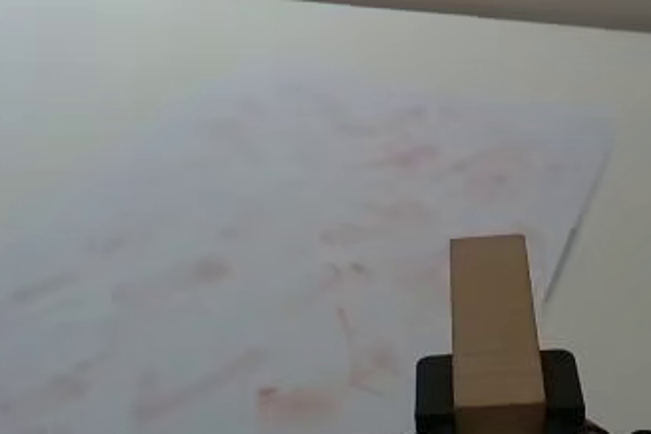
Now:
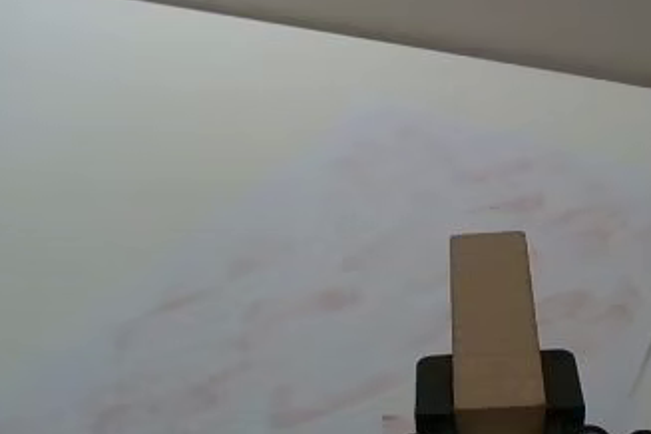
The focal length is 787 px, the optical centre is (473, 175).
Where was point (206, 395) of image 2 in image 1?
[63, 388]
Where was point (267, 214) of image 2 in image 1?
[139, 187]
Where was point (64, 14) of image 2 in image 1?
out of view
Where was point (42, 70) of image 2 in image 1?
out of view
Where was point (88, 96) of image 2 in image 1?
out of view
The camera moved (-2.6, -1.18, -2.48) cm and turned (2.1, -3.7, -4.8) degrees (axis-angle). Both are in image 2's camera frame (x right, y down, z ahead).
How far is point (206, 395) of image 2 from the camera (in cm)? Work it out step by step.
Same point in image 1: (63, 388)
Lens distortion: small
Without the rotation = (63, 388) rotated by (-2.1, 3.7, 4.8) degrees = (105, 380)
Disparity in x = 105 - 206 = -101 px
Pixels from centre = 105 - 473 = -368 px
Depth = (focal length * move right - pixels from centre * move ahead) / disparity = (787 * (-2.6) - (-368) * (-2.48)) / (-101) = (-2046.2 - 912.64) / (-101) = -2958.84 / (-101) = 29.3 cm
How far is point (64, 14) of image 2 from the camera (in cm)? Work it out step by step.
Same point in image 1: out of view, so can't triangulate
Depth by eye ~ 56.2 cm
